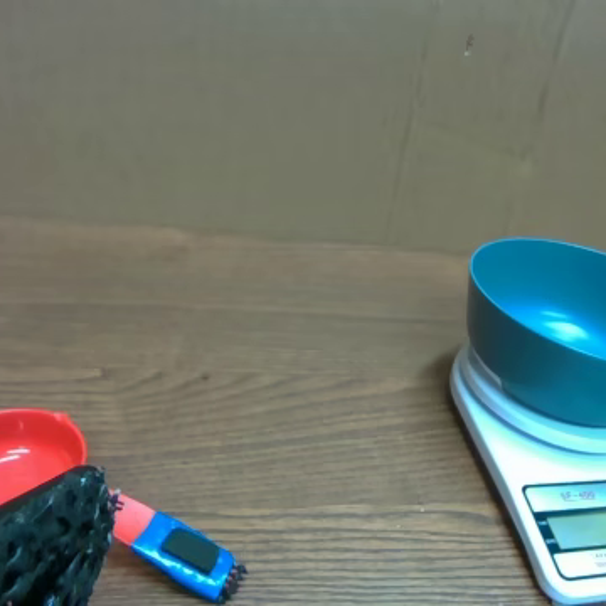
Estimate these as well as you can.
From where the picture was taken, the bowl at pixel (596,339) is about 433 millimetres away.
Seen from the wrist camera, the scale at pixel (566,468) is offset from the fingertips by 113 millimetres right.
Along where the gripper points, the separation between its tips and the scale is 182 millimetres.
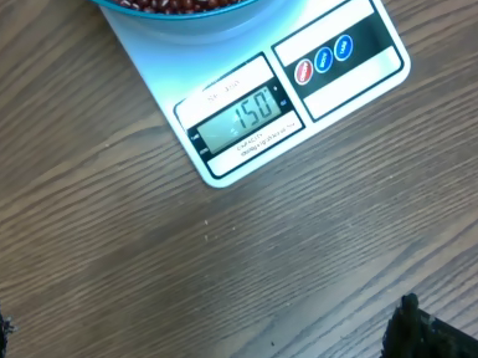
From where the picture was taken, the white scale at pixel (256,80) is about 255 millimetres away.
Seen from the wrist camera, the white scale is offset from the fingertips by 35 millimetres right.
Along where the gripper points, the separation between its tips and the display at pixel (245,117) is 181 millimetres.
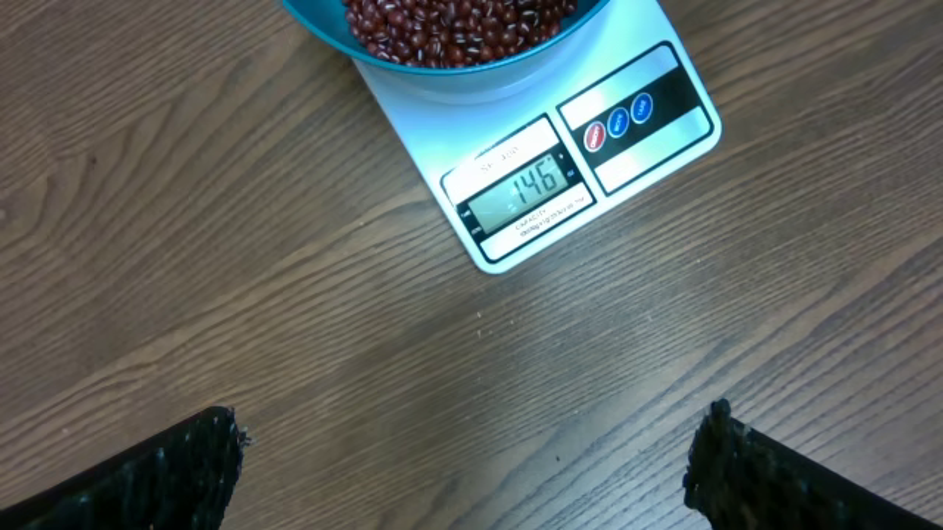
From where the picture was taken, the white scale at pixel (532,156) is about 256 millimetres away.
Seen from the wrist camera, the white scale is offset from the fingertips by 32 millimetres right.
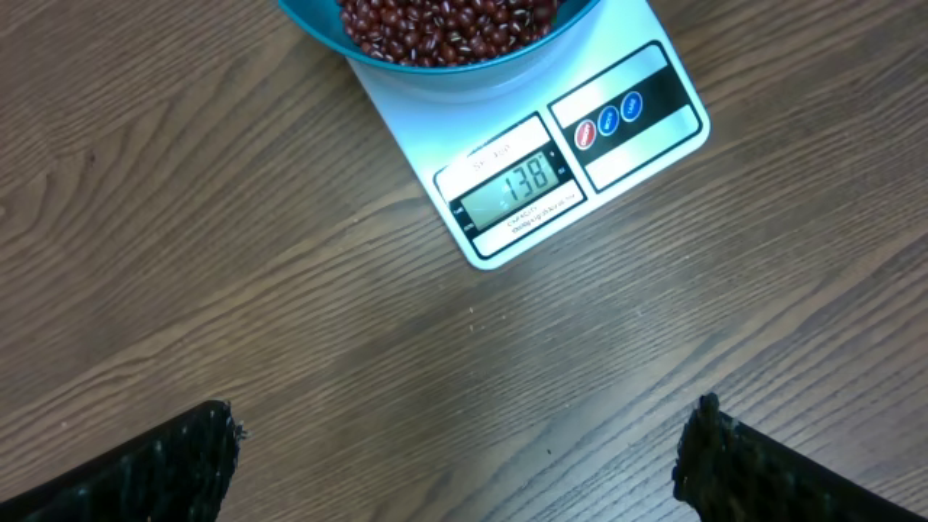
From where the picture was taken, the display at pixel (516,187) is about 259 millimetres away.
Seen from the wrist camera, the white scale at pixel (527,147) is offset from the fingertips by 33 millimetres right.
